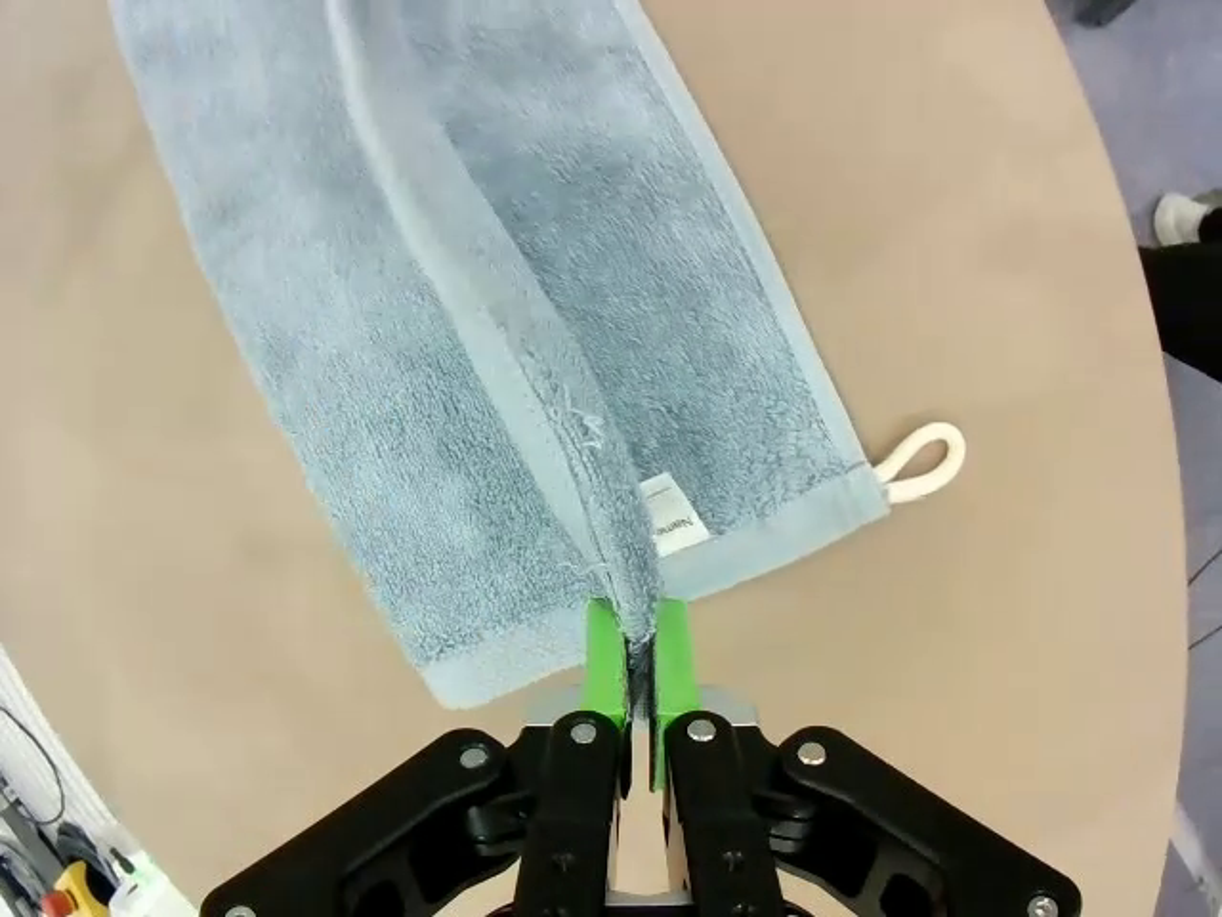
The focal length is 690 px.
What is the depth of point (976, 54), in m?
0.17
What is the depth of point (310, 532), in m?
0.24
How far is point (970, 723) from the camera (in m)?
0.24
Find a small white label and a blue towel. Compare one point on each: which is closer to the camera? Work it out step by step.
Small white label: at (680, 530), depth ≈ 22.5 cm
Blue towel: at (524, 180), depth ≈ 19.9 cm
Compare the depths: 19.9 < 22.5
Answer: blue towel
